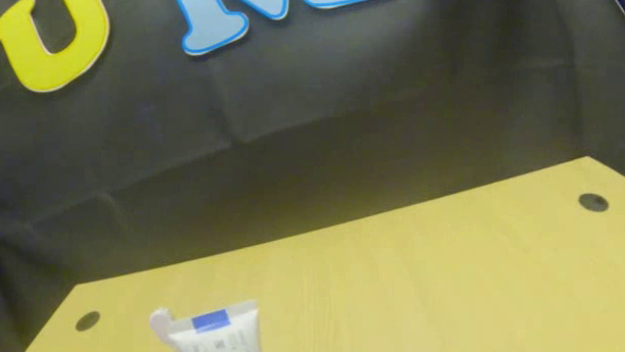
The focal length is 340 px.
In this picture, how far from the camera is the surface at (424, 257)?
393 millimetres
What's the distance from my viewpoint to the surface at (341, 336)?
303 millimetres
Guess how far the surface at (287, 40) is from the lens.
466 millimetres
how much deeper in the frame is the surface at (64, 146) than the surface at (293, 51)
80 millimetres
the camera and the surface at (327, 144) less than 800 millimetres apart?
Yes
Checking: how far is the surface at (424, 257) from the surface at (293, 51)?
364 millimetres
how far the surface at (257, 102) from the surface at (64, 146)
412 millimetres
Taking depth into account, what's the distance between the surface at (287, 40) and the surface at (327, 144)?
189 millimetres
